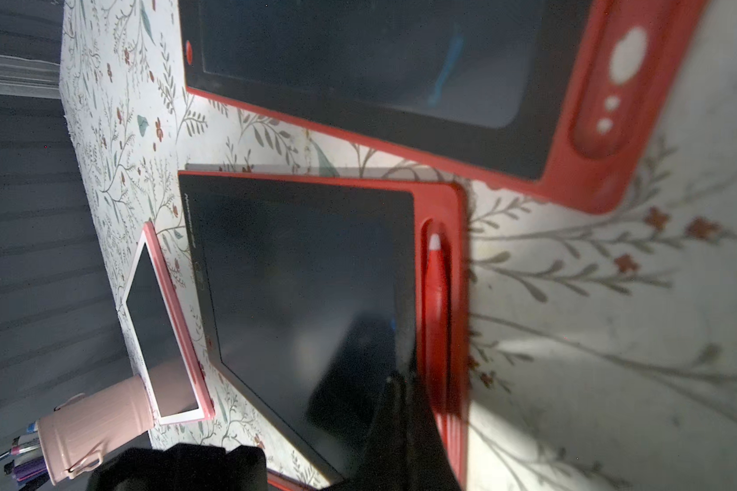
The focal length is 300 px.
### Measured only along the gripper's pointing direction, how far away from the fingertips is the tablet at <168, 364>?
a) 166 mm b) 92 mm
a

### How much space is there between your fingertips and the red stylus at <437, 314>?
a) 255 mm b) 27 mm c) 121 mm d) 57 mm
b

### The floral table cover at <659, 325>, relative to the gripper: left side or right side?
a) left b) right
b

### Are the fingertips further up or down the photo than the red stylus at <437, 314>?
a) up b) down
b

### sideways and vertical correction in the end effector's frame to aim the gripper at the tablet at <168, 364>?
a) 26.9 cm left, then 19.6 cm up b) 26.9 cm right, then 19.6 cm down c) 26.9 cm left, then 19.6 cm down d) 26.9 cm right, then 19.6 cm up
c

